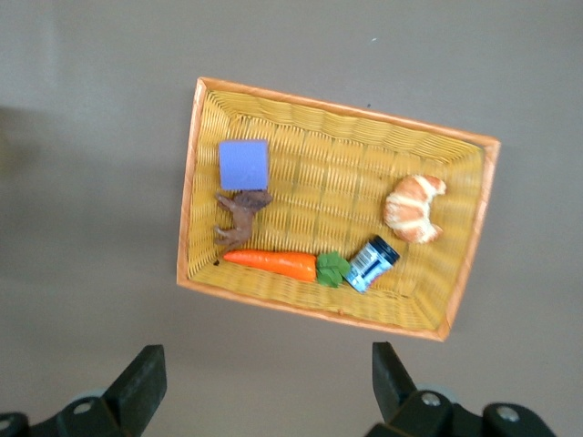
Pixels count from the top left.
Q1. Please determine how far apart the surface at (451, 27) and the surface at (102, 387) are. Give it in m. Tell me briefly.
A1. Best guess: 0.773 m.

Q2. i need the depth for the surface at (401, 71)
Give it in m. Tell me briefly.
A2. 0.484 m or so.

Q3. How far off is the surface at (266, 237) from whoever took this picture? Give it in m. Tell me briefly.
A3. 0.536 m or so.

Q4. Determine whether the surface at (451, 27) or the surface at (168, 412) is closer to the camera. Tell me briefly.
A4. Closer: the surface at (451, 27)

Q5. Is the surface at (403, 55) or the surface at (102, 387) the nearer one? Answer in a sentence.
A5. It's the surface at (403, 55).

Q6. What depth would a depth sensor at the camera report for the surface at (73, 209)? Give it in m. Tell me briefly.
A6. Around 0.537 m.

